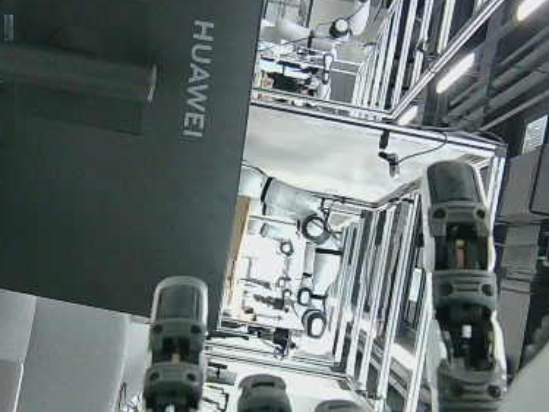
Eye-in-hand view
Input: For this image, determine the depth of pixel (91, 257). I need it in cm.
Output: Approximately 72.8 centimeters.
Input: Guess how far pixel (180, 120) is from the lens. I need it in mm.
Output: The depth is 669 millimeters.
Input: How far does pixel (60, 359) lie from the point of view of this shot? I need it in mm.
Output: Around 1771 millimeters.
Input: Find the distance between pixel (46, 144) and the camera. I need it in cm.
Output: Roughly 69.0 centimeters.
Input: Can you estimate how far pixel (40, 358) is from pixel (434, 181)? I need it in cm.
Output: They're about 174.9 centimeters apart.
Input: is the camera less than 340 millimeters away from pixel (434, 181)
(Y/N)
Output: Y
